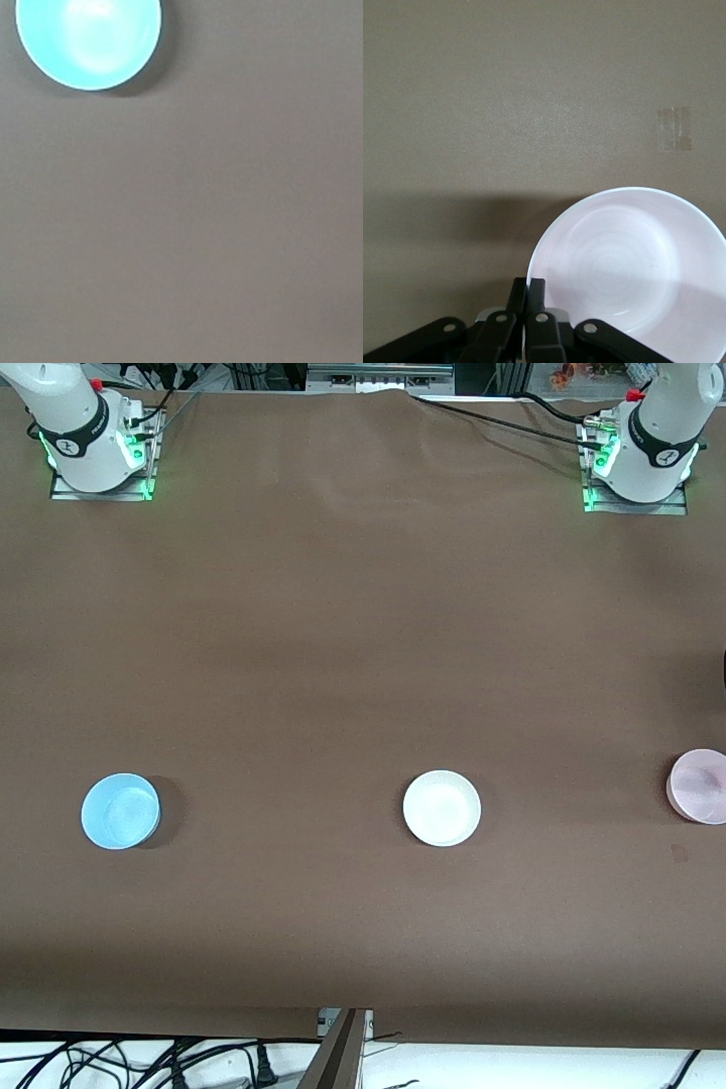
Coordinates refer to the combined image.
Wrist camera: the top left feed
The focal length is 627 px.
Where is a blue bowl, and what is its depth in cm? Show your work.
Position in the image: (90, 12)
Endpoints: (15, 14), (161, 14)
Apparent span = 161 - 15 = 146 px
Physical span ~ 12.2 cm
Distance = focal length * physical span / apparent span = 627 * 12.2 / 146 = 52.4 cm
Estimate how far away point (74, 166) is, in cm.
58.5
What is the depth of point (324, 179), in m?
0.581
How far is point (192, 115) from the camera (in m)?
0.571
